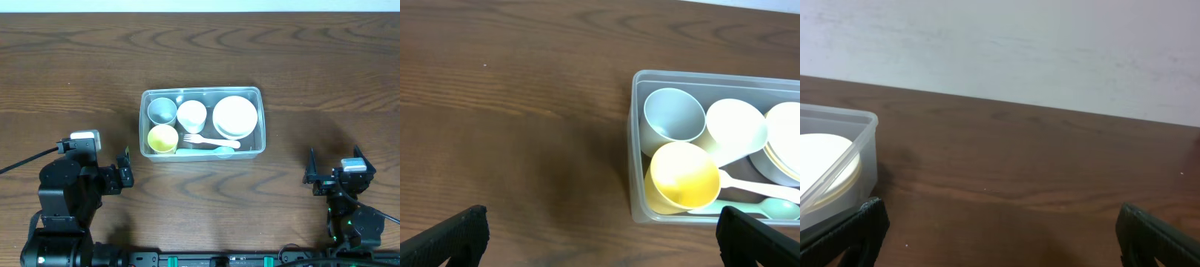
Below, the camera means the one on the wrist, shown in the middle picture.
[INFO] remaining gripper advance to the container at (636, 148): 15.0 cm.
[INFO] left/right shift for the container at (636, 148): Right 4.0 cm.
